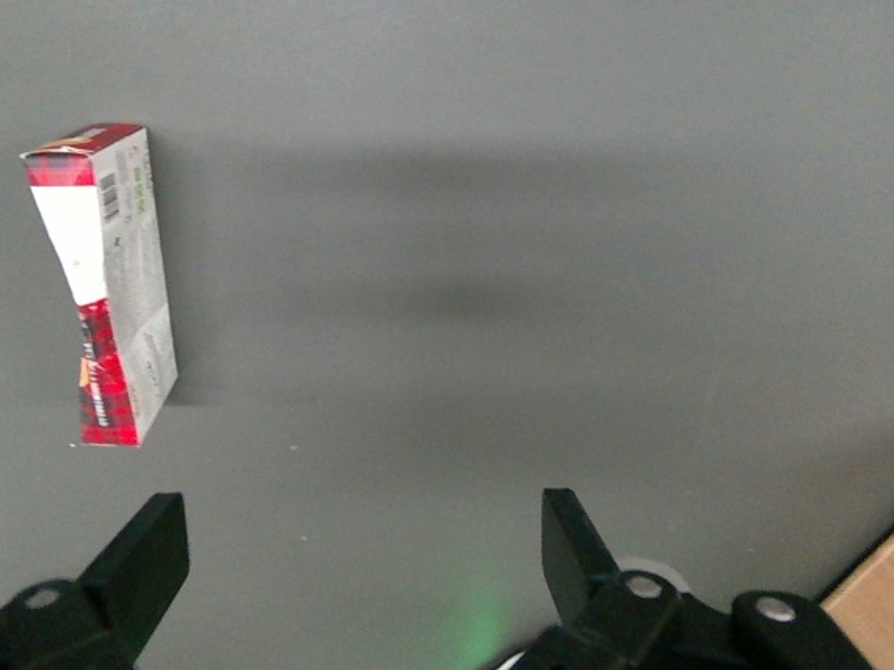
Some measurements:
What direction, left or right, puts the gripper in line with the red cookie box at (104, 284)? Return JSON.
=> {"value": "left"}
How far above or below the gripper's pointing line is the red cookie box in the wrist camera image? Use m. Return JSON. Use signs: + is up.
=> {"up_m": 0.025}
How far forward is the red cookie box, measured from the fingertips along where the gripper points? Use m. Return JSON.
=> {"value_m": 0.237}
